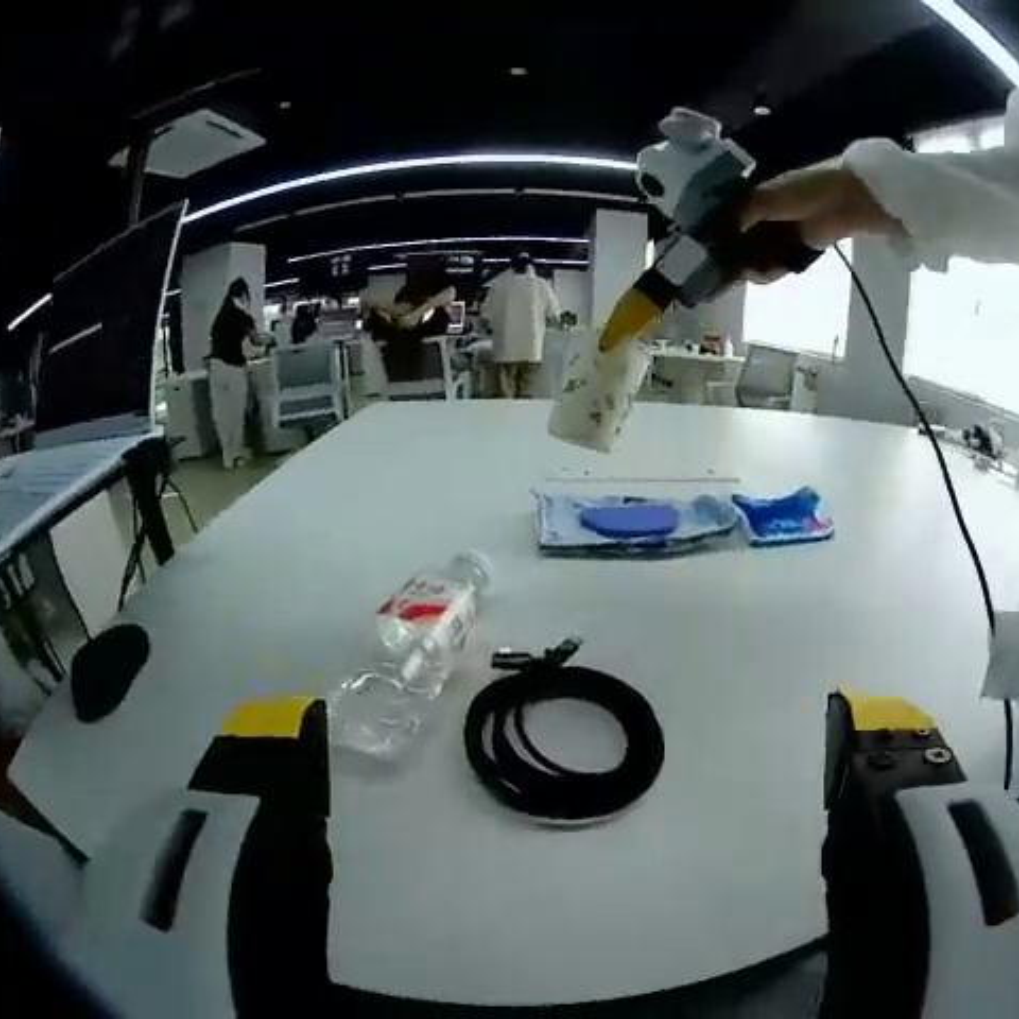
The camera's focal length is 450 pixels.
If a portrait-mode effect kept the foreground crisp and blurred the background, which of the blue disc or the paper cup would end up blurrier?
A. the paper cup
B. the blue disc
B.
If a ripple spread out evenly in all directions from the camera, which object would it pass second, the paper cup or the blue disc?
A. the paper cup
B. the blue disc
B.
